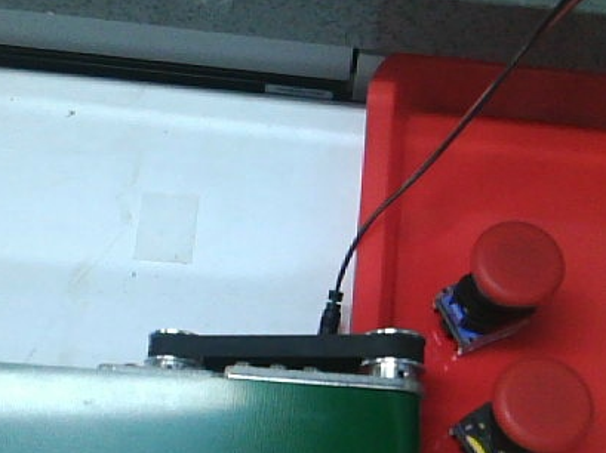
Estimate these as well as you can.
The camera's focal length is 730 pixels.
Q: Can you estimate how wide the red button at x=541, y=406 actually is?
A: I'd estimate 3.7 cm.
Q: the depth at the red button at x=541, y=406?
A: It's roughly 27.7 cm from the lens.
